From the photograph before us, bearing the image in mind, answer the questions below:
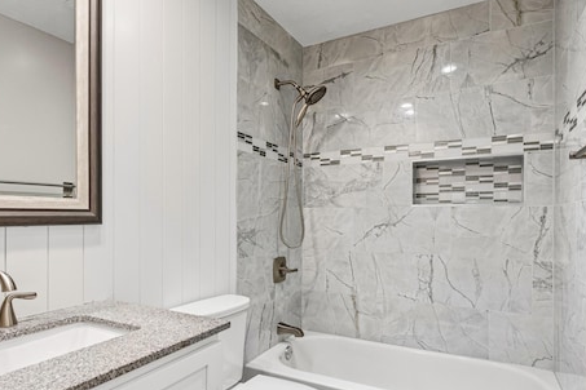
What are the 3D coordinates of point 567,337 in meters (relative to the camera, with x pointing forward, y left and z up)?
(1.77, -1.23, -0.65)

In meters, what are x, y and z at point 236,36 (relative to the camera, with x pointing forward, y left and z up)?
(2.14, 0.32, 0.86)

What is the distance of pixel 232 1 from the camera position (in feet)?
6.93

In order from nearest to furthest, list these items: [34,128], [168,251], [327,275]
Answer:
1. [34,128]
2. [168,251]
3. [327,275]

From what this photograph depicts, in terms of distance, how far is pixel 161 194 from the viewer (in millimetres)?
1601

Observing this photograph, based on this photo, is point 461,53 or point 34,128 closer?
point 34,128

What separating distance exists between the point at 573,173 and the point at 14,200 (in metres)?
2.11

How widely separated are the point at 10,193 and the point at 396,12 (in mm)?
2306

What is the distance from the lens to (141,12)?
1539mm

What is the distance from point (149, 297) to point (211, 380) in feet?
1.95

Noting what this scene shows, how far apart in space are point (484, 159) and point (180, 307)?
6.36ft

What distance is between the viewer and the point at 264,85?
2.40 m

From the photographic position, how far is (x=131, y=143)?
146cm

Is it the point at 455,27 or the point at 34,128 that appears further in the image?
the point at 455,27

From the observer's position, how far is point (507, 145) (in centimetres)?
228

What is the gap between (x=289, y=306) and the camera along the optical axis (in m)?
2.62

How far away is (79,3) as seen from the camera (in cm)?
129

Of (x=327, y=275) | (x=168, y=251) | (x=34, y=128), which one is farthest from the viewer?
(x=327, y=275)

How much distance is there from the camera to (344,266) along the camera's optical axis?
2.67 m

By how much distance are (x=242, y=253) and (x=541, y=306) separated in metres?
1.67

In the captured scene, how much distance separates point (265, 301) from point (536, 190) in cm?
166

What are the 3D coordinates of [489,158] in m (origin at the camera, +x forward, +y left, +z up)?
(2.35, -1.16, 0.21)
